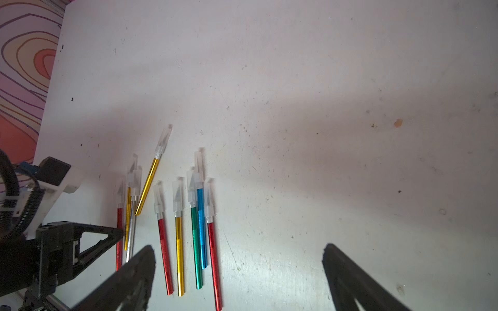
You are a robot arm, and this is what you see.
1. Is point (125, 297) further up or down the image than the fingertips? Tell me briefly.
Point (125, 297) is further down in the image.
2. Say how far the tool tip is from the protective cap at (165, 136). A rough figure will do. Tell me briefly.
approx 0.24 meters
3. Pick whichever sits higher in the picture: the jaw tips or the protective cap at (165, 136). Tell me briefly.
In the picture, the protective cap at (165, 136) appears higher than the jaw tips.
